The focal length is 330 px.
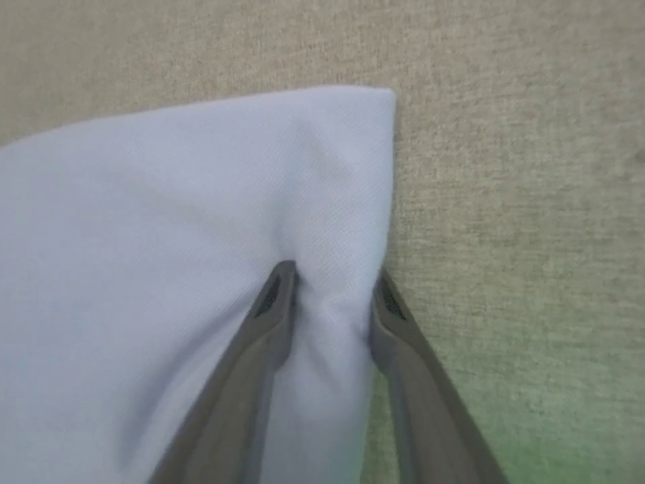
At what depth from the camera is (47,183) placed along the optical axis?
128 mm

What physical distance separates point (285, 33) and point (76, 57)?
110mm

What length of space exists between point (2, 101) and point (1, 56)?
32mm

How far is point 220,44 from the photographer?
0.120 m

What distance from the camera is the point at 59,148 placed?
128 mm

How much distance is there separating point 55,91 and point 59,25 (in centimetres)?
3.6

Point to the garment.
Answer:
(121,256)

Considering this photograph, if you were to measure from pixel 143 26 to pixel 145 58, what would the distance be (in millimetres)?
14

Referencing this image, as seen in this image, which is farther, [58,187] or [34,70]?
[34,70]

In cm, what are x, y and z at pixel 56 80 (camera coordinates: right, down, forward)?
(-12.9, -7.9, 15.5)

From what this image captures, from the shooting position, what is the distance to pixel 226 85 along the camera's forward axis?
12.0 cm

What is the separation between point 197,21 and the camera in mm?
123

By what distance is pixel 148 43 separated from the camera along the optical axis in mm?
133

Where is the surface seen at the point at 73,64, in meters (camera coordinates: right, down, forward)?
(-0.118, -0.084, 0.151)

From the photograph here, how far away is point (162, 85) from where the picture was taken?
0.423 feet

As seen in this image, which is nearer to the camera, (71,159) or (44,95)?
(71,159)

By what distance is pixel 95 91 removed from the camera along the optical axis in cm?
14.4
